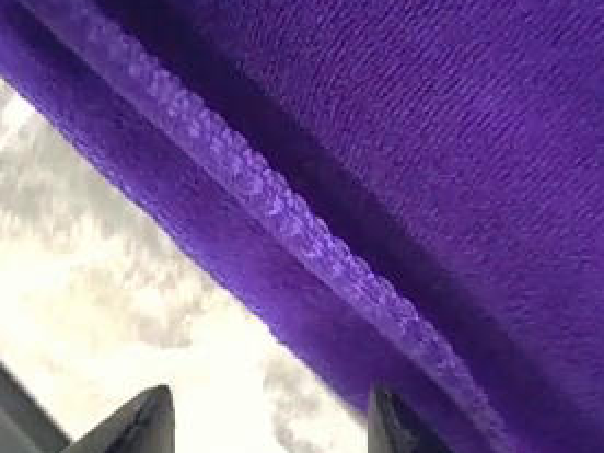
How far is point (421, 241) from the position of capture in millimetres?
144

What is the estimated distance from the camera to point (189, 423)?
0.19 metres

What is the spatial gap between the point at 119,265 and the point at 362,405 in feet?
0.20

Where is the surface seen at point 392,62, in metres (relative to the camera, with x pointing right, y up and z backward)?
(0.014, 0.025, -0.137)

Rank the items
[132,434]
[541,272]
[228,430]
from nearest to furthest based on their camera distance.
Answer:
[132,434], [541,272], [228,430]

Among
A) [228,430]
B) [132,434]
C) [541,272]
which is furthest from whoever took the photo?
[228,430]

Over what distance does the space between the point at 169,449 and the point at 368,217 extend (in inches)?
2.03

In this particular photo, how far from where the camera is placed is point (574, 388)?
0.460 feet

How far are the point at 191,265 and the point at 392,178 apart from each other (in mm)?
53

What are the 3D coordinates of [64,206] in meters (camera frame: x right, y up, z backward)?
(-0.051, 0.004, -0.187)

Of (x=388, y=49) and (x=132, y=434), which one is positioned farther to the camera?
(x=388, y=49)

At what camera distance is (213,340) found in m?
0.18

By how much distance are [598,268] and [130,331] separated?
10.4cm

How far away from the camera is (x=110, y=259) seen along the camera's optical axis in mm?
186

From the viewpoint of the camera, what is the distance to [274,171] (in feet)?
0.50

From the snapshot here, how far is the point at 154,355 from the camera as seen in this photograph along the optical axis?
7.49 inches

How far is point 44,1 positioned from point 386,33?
0.07 meters

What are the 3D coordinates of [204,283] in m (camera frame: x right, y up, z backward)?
(-0.020, -0.012, -0.177)

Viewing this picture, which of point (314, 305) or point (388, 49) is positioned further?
point (314, 305)

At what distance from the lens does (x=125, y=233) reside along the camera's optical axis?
7.16 inches

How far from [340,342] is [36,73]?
79 millimetres

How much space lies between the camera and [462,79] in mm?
134

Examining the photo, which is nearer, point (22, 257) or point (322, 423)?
point (322, 423)
